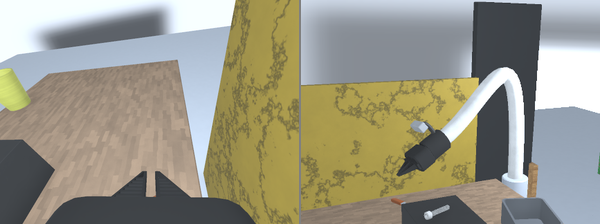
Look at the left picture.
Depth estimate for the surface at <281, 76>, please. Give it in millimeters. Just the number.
270
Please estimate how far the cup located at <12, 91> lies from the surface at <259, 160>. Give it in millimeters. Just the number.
651
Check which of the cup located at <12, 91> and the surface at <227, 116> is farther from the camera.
surface at <227, 116>
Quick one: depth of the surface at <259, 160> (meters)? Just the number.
0.355
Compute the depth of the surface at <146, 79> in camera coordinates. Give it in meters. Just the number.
0.458
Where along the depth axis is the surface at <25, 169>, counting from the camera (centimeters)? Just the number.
20.4
